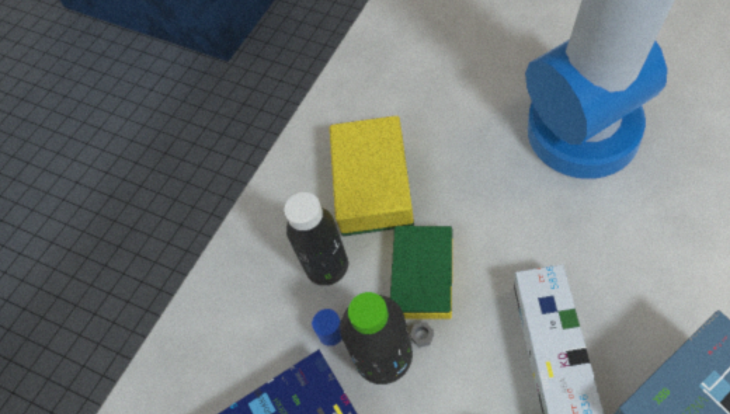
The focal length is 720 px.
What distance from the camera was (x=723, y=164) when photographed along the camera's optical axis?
2.338ft

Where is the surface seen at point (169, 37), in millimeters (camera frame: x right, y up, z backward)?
(-556, 489, -2101)

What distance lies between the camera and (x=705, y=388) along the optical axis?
0.536 metres

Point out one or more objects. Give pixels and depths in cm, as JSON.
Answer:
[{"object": "sponge", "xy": [423, 271], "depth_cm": 67.7}, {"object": "bottle", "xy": [315, 239], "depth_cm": 63.4}]

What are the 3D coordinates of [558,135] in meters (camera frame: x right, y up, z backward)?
(0.193, 0.071, -0.698)

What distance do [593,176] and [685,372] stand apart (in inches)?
9.31

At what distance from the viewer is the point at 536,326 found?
2.033ft

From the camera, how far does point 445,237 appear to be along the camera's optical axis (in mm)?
691

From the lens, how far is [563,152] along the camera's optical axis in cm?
70.6

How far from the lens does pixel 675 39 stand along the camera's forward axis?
0.799m

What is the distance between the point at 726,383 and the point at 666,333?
10.7 centimetres

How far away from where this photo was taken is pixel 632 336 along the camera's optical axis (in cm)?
64.3

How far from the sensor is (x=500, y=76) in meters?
0.806
